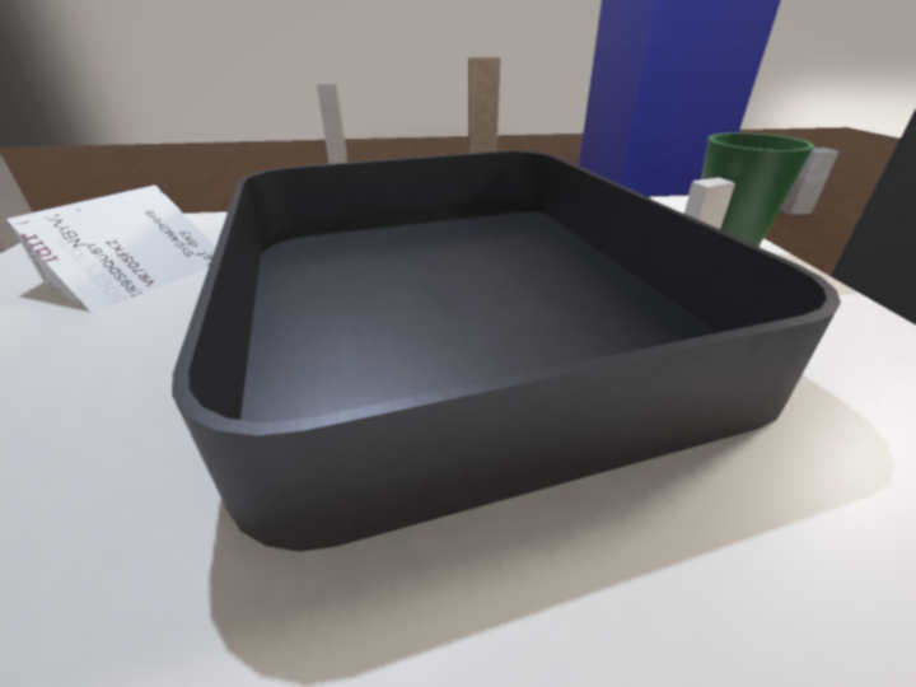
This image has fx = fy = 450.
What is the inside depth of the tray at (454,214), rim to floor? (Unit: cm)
Approximately 5.3 cm

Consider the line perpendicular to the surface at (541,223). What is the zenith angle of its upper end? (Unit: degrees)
Approximately 0°

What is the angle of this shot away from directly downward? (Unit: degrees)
Approximately 56°

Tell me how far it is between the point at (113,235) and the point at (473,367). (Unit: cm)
Approximately 29.4 cm

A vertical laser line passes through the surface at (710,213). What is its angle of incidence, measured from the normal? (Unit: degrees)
Approximately 90°

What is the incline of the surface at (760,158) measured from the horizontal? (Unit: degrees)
Approximately 83°

